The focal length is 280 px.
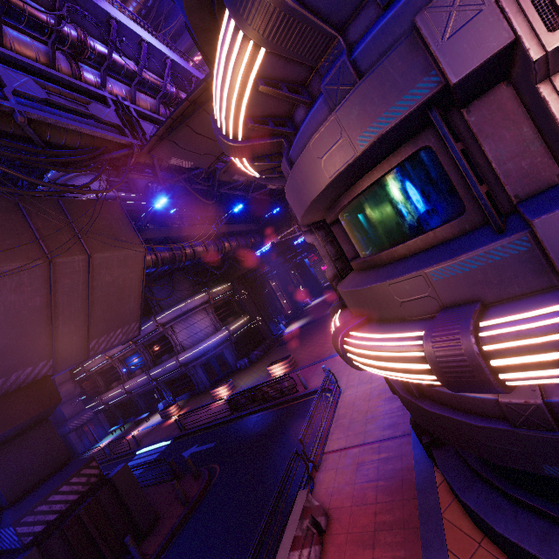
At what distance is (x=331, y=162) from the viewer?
3943 mm

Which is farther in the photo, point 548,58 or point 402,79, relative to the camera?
point 402,79

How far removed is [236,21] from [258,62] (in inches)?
18.7

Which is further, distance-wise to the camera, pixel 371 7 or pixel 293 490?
pixel 293 490

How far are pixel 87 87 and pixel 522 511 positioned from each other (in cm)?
1710

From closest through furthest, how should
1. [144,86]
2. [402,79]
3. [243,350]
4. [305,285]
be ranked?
[402,79] < [144,86] < [243,350] < [305,285]

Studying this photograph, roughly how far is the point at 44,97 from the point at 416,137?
11.5m

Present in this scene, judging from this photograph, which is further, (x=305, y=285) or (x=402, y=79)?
(x=305, y=285)

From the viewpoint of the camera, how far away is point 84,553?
31.1ft

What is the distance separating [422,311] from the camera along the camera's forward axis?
385cm

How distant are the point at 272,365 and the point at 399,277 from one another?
18595mm

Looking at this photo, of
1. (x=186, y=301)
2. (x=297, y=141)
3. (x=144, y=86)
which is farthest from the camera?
(x=186, y=301)

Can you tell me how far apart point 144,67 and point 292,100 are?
46.6ft

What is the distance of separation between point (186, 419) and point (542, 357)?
83.0 feet

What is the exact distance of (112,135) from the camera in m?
10.6

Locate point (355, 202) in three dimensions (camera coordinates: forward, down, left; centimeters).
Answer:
(492, -136, -133)

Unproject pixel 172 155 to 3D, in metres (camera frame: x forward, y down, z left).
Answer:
(11.16, -4.94, 4.27)

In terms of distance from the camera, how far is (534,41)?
2346 millimetres

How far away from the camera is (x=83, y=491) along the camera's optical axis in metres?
10.5

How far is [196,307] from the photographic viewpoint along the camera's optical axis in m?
29.3

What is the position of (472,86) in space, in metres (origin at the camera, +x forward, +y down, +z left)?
(2.79, -1.93, -1.92)

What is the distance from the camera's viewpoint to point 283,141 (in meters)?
5.18

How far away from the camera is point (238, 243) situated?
85.5 feet
